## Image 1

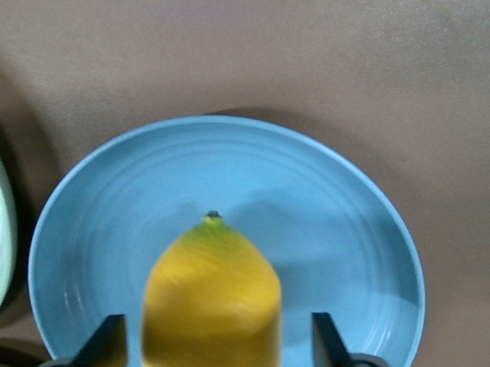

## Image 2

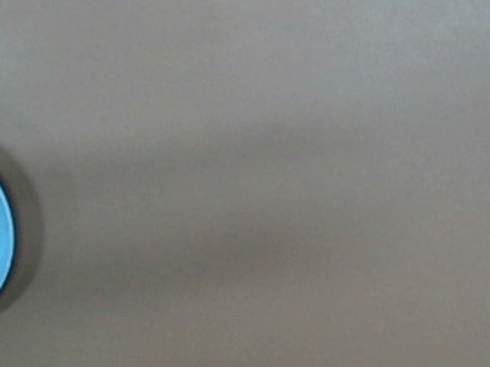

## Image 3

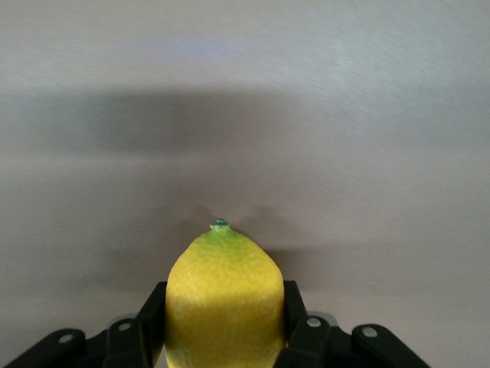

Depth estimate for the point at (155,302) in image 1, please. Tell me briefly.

The camera is 15.1 centimeters from the point at (155,302) in image 1.

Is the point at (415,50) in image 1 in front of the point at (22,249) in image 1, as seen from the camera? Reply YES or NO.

YES

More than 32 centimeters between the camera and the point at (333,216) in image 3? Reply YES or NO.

NO

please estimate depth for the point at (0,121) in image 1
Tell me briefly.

Approximately 18.9 centimeters.

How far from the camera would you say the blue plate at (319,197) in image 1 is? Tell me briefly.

Maybe 17.0 centimeters.

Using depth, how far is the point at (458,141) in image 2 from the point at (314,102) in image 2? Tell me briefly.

Best guess: 13.3 centimeters.

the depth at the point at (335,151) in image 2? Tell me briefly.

Maybe 61.4 centimeters.

